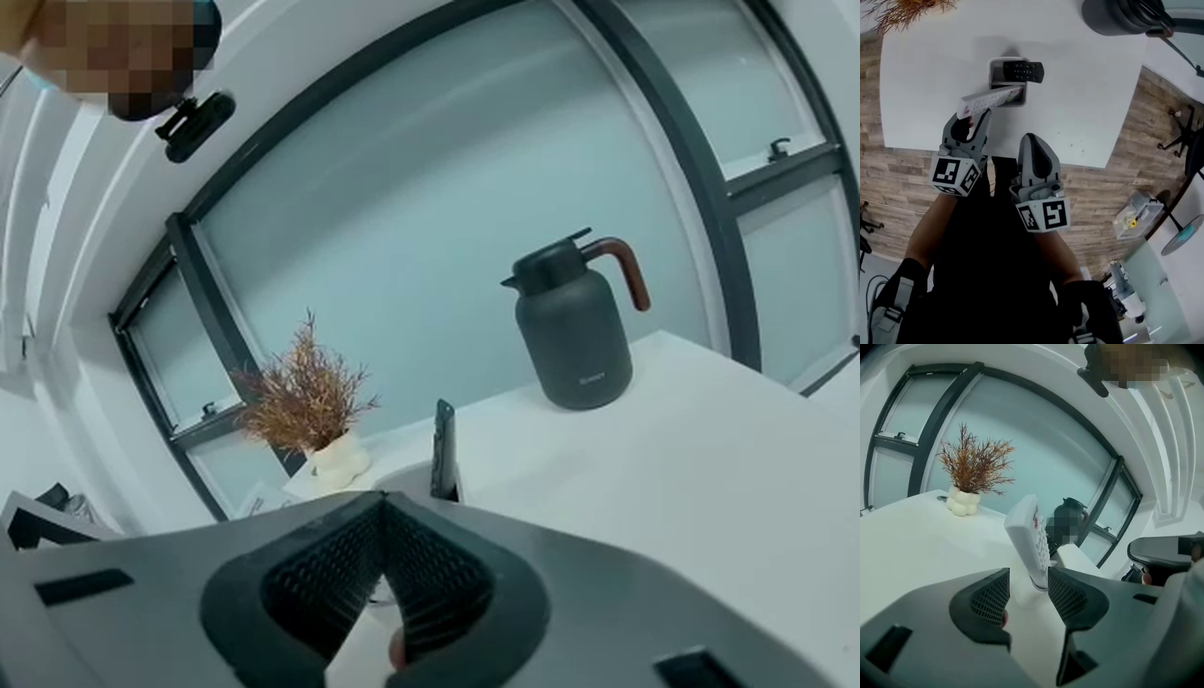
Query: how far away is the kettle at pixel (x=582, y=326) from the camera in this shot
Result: About 34.0 cm.
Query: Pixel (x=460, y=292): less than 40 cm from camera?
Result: No.
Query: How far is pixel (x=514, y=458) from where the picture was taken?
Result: About 35.0 cm.
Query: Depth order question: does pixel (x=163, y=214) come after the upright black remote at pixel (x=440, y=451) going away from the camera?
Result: Yes.
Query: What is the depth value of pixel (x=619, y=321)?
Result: Approximately 35.4 cm.
